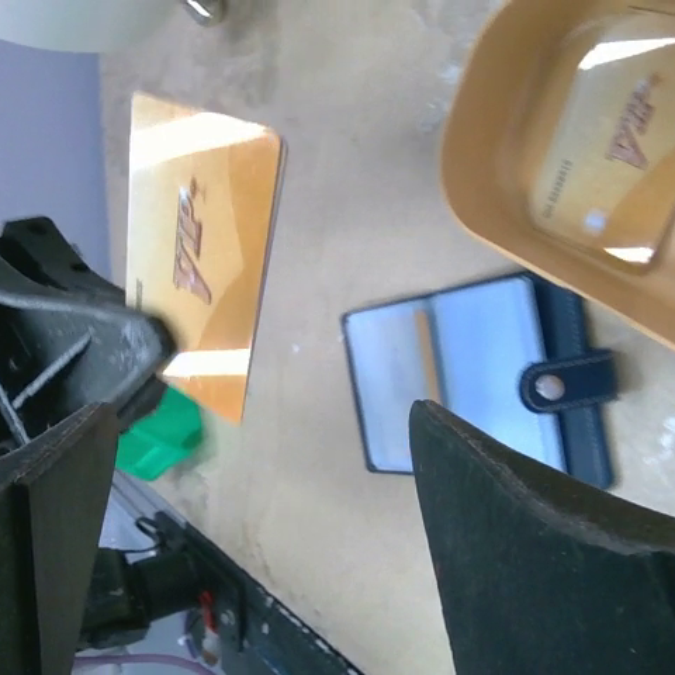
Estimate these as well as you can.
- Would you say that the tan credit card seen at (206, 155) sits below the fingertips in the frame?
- No.
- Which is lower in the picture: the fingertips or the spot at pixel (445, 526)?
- The spot at pixel (445, 526).
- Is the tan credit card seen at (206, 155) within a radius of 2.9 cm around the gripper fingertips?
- No.
